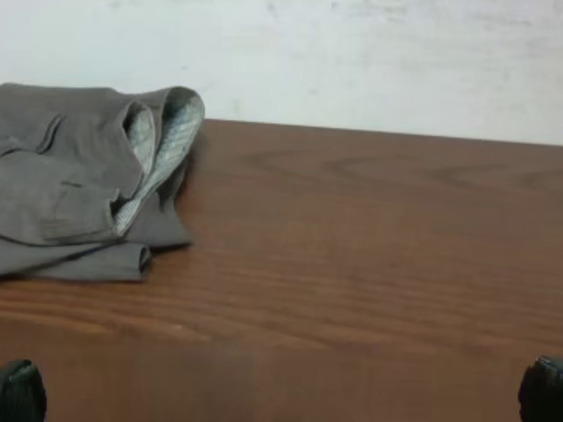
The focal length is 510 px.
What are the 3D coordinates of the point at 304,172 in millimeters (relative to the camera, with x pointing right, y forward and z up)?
(23, 515, 39)

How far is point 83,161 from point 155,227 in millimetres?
110

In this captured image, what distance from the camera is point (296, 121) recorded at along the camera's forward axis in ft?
2.01

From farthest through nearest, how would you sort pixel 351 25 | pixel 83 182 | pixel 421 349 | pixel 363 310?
pixel 351 25 → pixel 83 182 → pixel 363 310 → pixel 421 349

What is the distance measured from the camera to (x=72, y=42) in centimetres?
57.0

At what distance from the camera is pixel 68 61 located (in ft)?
1.91

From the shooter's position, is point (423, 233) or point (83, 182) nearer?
point (83, 182)

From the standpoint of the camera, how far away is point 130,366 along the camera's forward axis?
297 millimetres

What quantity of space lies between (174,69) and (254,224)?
0.25 meters

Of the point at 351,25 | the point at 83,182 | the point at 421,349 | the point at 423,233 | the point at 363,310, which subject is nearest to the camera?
the point at 421,349

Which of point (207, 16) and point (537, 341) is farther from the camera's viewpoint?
point (207, 16)

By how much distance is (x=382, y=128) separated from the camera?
612 millimetres

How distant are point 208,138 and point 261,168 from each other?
3.55 inches

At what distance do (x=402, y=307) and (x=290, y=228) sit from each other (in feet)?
0.39

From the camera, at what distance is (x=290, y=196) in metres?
0.47

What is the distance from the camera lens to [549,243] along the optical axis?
436 millimetres

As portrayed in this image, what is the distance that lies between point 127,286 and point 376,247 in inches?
7.64

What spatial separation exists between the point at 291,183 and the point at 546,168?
0.959 feet

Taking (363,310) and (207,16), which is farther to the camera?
(207,16)

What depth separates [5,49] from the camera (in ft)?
1.89

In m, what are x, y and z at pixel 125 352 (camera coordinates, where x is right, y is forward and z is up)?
(-0.093, 0.305, -0.085)

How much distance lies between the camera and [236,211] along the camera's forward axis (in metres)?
0.45

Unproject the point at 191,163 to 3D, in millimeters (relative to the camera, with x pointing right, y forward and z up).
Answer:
(-91, 517, 48)
